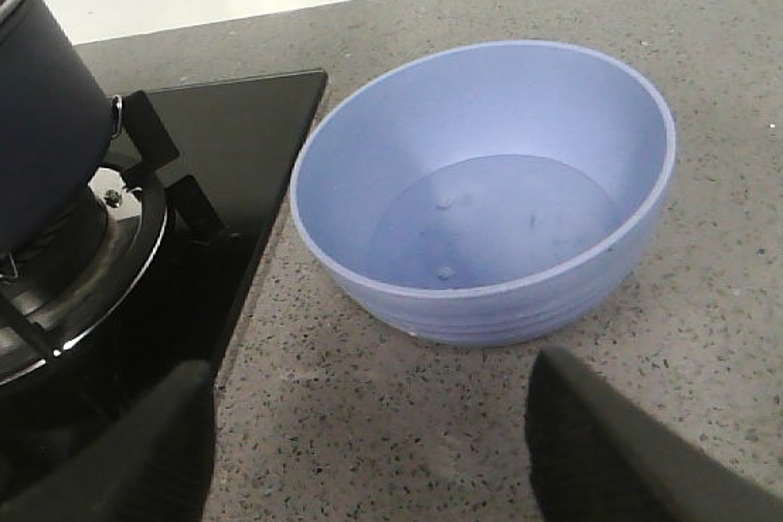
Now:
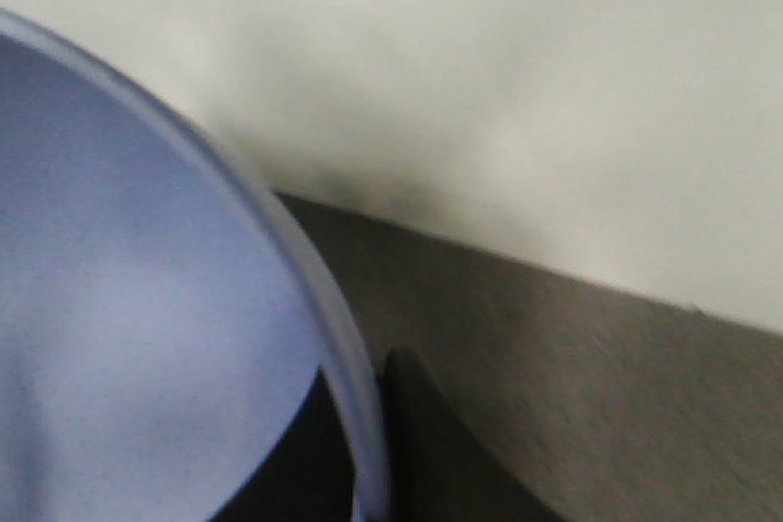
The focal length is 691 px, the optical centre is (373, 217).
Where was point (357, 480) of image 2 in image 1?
on the gripper
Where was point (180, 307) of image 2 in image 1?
out of view
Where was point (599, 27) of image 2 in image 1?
out of view
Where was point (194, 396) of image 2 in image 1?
out of view
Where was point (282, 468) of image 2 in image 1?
on the gripper
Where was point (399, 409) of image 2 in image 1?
on the gripper
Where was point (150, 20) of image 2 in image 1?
out of view
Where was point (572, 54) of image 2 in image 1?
out of view
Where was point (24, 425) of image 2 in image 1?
out of view
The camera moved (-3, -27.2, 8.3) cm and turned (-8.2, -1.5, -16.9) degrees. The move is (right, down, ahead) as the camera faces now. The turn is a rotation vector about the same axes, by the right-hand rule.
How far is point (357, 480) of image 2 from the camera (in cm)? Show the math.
Same point in image 1: it moves with the camera, so can't triangulate
Estimated depth ≈ 8.9 cm
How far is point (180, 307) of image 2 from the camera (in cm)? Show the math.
Same point in image 1: out of view, so can't triangulate
Estimated depth ≈ 15.3 cm
